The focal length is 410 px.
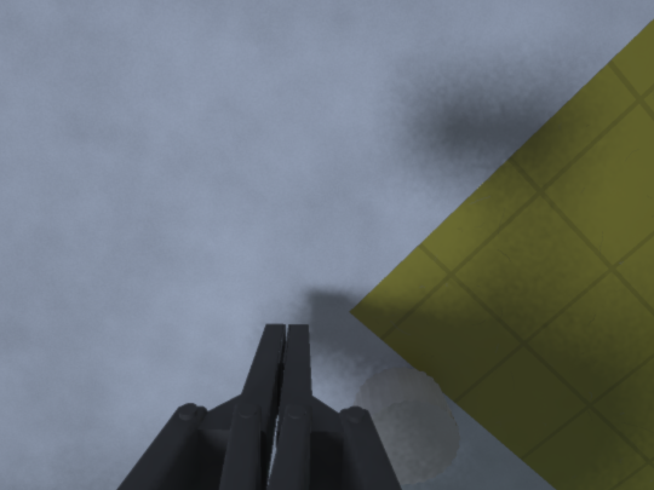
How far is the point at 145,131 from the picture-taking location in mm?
174

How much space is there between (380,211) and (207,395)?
13.0 cm

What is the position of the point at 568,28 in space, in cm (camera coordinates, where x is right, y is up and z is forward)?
(10.0, 9.0, 16.7)

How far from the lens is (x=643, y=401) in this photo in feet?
0.73

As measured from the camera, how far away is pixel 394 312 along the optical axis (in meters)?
0.20

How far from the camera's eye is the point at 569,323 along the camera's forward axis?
8.20 inches

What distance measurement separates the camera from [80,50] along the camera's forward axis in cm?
16.4

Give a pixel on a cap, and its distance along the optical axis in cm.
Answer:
(411, 422), 19.3 cm

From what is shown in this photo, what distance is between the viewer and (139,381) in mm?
212

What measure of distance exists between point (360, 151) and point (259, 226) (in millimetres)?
57

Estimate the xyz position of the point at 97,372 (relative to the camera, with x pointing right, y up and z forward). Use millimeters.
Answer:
(-116, -64, 210)

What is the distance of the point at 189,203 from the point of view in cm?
18.5

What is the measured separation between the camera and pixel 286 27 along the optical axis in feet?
0.54

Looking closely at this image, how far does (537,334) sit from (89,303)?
0.727 feet

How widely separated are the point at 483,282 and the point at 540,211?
4.2cm
